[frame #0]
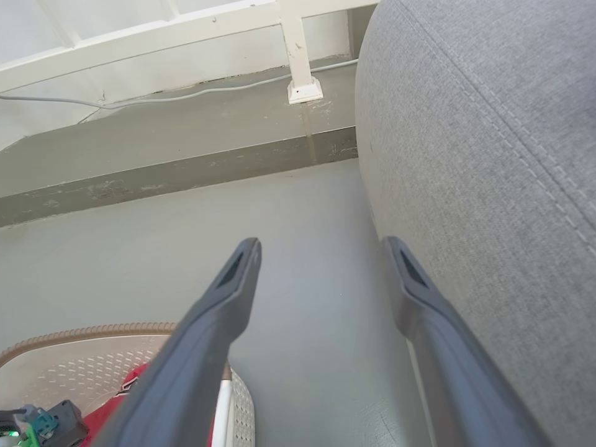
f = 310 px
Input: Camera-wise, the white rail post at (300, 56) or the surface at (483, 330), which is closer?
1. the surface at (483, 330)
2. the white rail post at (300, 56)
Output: 1.
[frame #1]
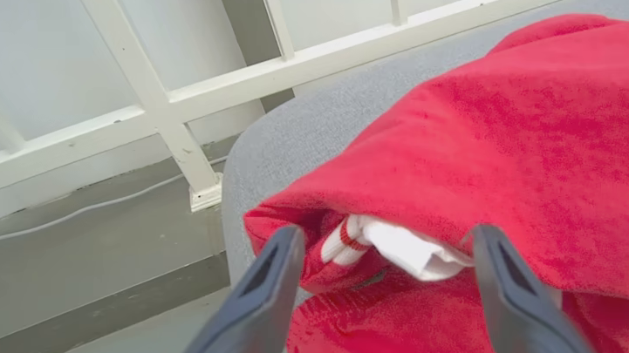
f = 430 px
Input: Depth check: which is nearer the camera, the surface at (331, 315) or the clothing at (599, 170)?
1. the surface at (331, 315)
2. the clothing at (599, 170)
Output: 2.
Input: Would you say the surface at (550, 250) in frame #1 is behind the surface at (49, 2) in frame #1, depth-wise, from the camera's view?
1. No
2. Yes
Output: 1.
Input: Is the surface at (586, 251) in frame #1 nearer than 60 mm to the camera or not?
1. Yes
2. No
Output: 2.
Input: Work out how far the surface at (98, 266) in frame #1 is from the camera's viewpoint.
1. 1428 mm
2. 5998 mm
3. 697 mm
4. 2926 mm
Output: 3.
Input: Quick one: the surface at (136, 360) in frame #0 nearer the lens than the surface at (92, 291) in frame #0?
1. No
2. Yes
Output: 2.
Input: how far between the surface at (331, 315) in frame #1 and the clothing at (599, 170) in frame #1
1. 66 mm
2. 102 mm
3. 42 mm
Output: 2.
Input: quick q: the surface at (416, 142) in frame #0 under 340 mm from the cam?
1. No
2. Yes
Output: 2.
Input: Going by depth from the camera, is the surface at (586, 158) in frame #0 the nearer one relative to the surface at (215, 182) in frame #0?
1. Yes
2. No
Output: 1.
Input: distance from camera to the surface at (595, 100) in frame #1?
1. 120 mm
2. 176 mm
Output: 1.
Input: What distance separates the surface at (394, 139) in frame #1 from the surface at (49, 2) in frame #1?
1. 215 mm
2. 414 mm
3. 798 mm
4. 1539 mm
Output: 3.
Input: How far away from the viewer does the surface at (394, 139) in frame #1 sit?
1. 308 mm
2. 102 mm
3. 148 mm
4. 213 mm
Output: 3.
